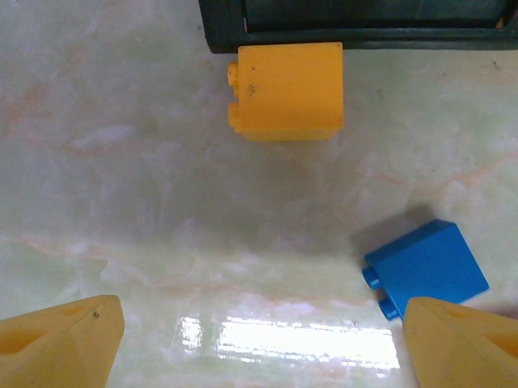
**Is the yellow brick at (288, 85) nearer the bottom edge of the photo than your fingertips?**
No.

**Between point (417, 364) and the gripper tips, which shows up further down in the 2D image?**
Point (417, 364).

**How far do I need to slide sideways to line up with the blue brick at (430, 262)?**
Right: 7.0 cm.

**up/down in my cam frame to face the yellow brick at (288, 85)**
Up.

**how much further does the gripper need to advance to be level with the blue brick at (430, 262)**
3.4 cm.

